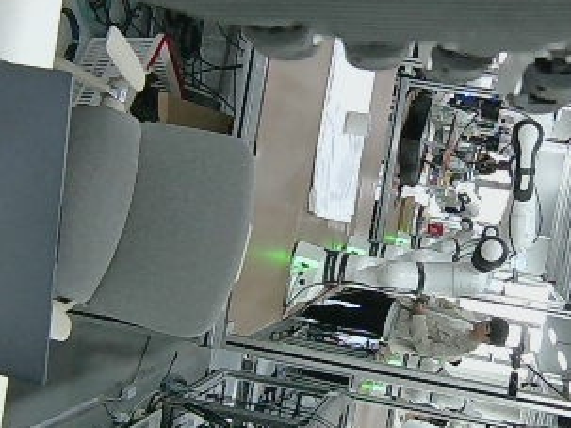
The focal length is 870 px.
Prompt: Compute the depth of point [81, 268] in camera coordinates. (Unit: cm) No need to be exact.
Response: Roughly 125cm.

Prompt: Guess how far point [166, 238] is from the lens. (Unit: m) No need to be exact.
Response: Somewhere near 1.31m.

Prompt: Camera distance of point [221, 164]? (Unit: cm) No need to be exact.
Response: 132cm or so.

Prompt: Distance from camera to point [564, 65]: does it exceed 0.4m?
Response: Nope.

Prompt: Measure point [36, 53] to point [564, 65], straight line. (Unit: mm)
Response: Best guess: 992mm.

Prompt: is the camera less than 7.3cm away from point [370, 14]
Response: Nope.

